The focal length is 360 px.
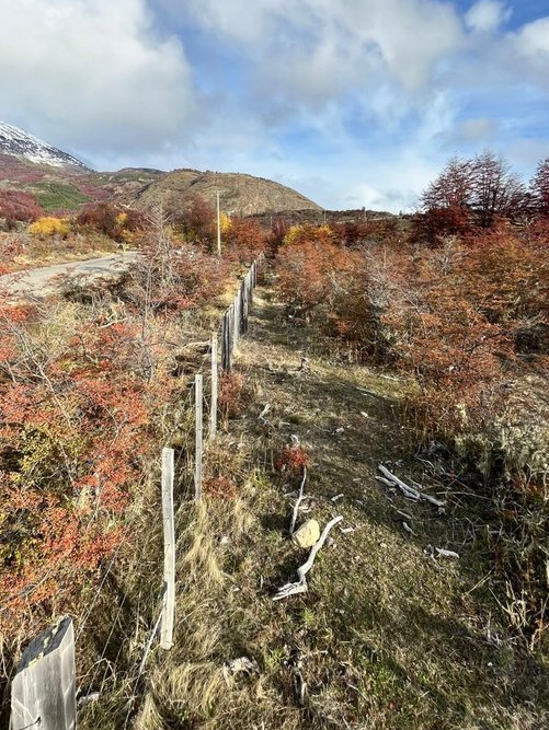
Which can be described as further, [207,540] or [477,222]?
[477,222]

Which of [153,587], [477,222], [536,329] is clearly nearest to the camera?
[153,587]

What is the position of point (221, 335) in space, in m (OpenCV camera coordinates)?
(-1.25, -0.76, 8.18)

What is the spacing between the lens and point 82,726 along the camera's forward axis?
2.60 meters

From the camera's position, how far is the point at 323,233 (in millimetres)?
21384

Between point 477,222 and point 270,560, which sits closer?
point 270,560

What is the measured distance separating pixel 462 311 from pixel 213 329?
599cm

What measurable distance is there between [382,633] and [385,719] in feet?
1.78

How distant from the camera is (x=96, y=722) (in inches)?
104

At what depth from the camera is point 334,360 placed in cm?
840

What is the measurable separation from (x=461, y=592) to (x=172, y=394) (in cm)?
445

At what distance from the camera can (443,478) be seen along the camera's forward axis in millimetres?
4870

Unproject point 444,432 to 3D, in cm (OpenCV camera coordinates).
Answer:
(222, 82, 518)

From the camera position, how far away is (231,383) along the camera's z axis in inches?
258

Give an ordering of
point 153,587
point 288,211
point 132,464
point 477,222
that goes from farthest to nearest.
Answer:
point 288,211
point 477,222
point 132,464
point 153,587

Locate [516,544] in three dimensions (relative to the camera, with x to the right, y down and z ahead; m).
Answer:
(2.19, 1.58, 3.79)

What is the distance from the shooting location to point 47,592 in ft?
10.3

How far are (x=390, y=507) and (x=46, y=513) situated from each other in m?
3.63

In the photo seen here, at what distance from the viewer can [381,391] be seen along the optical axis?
7112mm

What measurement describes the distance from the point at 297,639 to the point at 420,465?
107 inches

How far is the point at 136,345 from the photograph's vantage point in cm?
571

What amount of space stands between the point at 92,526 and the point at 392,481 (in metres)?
3.44

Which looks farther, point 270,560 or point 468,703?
point 270,560
